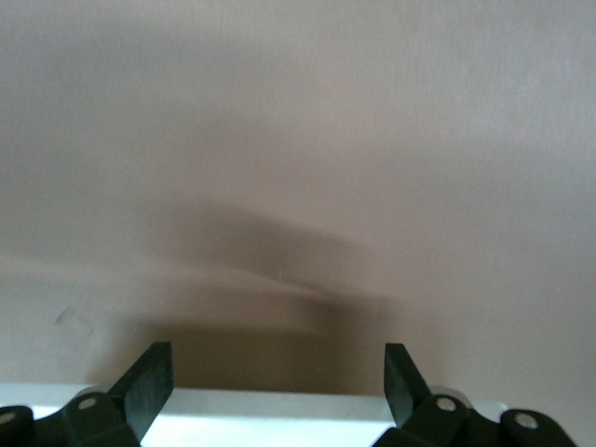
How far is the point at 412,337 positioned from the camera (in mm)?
227

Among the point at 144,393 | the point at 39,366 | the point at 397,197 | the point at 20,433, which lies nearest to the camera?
the point at 20,433

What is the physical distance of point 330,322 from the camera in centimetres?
22.8

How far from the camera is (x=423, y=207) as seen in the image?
0.626ft

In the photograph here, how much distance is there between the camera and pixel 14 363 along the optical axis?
10.57 inches

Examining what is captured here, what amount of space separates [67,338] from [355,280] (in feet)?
0.679

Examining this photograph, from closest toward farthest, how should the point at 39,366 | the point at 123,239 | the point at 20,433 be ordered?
the point at 20,433 < the point at 123,239 < the point at 39,366

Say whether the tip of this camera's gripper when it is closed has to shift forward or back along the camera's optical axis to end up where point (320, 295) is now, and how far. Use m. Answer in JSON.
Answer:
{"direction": "forward", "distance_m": 0.056}

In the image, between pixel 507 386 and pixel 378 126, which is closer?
pixel 378 126

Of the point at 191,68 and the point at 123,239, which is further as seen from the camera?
the point at 123,239

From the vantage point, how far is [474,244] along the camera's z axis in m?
0.197

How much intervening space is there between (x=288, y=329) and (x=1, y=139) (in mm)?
196

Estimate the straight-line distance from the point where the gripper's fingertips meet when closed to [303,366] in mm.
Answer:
88

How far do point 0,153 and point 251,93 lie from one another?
147mm

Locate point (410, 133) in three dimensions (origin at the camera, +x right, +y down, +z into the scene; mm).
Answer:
(53, -46, 176)

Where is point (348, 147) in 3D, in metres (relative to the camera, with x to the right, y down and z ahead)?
(0.024, -0.040, 0.181)

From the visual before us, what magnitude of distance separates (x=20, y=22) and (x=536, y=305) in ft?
1.016

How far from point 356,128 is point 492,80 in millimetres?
64

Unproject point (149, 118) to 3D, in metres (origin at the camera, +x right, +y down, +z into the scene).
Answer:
(-0.077, -0.056, 0.184)

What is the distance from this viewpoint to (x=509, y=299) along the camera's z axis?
21.0 centimetres

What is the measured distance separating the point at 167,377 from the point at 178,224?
0.090 m

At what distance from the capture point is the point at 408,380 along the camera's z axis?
121mm

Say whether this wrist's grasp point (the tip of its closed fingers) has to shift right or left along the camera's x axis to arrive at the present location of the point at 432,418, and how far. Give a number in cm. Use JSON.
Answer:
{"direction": "right", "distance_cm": 4.7}

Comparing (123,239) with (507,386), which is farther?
(507,386)

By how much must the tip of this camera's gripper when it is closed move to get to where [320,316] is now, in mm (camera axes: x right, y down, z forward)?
(23, -7, 62)

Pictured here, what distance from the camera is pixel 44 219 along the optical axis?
0.214 m

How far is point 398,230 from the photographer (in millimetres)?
197
